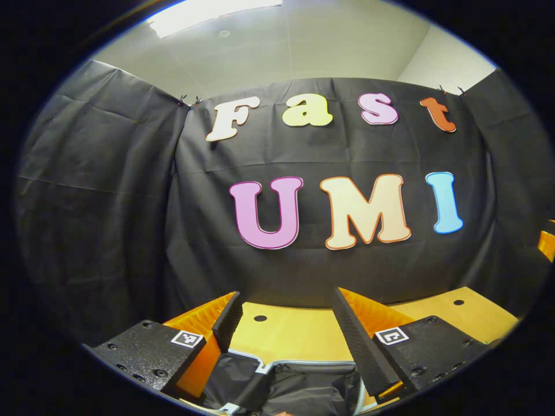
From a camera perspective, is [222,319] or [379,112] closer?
[222,319]

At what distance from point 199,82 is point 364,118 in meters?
1.189

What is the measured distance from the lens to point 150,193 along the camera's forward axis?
72.5cm

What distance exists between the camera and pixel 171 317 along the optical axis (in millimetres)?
670

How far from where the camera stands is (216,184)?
0.781m

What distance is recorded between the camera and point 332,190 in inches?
25.03

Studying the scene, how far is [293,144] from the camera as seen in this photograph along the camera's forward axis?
0.698 m

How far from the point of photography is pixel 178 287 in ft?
2.537

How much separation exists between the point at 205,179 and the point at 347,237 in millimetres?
662

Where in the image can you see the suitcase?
(287, 387)

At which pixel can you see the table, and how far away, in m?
(292, 332), 0.488 m

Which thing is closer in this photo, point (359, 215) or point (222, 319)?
point (222, 319)

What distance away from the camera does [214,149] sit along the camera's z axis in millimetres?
792

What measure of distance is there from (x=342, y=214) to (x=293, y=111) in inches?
21.72

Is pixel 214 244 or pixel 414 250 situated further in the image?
pixel 214 244

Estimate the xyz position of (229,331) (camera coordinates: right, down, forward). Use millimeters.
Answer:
(-35, 97, 98)

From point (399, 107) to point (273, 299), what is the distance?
1.144m

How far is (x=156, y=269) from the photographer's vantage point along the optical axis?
0.698 m

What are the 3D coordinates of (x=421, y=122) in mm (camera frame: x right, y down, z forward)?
(643, -452, 557)
